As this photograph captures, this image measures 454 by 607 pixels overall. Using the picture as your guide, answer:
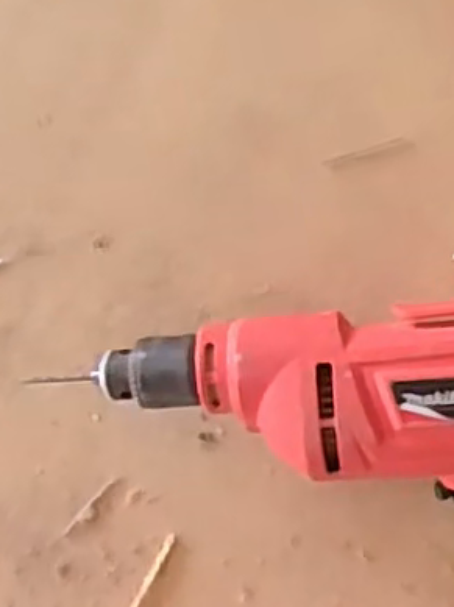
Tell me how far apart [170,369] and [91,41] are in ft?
0.573

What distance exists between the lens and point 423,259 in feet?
1.476

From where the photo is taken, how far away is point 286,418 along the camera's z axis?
0.408 meters

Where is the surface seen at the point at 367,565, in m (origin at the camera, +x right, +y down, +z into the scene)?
(0.070, 0.130, 0.463)

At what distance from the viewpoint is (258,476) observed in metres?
0.469

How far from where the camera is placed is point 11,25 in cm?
48.7

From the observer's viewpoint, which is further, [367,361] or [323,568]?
[323,568]

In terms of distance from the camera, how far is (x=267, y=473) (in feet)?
1.535

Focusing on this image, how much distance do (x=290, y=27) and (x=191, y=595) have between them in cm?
28.7

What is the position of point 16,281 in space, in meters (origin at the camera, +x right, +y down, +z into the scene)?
(-0.106, -0.011, 0.498)

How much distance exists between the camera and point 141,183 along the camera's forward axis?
479 mm

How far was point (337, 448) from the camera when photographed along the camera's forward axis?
15.90 inches

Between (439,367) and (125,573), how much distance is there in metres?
0.203

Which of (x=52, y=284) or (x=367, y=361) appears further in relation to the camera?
(x=52, y=284)

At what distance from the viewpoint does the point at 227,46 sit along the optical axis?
0.466 metres

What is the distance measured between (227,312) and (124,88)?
0.123 metres

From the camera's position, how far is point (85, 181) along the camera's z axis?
48.7 cm

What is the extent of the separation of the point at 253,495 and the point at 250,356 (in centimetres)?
9.5

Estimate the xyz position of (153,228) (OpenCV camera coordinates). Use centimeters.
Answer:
(-3.6, -3.8, 48.0)

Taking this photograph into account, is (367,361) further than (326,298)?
No

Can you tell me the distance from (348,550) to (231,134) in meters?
0.213
